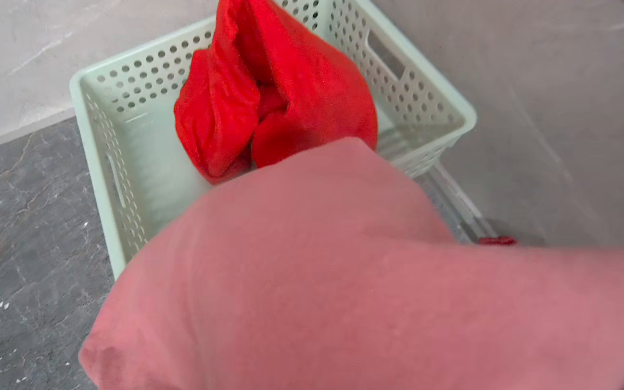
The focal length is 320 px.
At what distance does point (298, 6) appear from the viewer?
41.4 cm

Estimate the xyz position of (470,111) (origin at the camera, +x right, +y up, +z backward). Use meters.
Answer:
(0.140, 0.071, -0.322)

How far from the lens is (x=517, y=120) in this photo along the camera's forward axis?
0.341m

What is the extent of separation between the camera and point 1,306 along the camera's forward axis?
292 millimetres

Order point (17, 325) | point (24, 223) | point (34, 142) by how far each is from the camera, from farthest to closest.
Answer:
point (34, 142), point (24, 223), point (17, 325)

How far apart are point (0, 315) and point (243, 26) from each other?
1.200 feet

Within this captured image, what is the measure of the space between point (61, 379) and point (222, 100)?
0.298 meters

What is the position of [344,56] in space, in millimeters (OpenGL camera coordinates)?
(32, 139, -360)

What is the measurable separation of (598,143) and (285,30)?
262 millimetres

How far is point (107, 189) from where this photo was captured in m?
0.269

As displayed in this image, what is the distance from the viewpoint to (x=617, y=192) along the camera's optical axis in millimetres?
292

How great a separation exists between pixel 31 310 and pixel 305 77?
1.159 ft

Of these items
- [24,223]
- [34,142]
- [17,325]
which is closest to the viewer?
[17,325]

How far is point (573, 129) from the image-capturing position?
0.302 meters

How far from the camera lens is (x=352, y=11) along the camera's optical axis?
40.1cm

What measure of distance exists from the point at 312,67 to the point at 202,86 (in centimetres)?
14.3

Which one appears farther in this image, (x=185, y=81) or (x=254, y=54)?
(x=185, y=81)

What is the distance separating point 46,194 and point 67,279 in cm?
11.2

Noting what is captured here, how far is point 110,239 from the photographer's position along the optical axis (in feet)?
0.812

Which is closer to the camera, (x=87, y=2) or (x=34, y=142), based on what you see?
(x=87, y=2)

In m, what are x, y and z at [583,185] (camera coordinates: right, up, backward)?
(0.224, 0.007, -0.313)

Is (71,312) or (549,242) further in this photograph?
(549,242)

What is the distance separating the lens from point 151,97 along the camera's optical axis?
389 millimetres
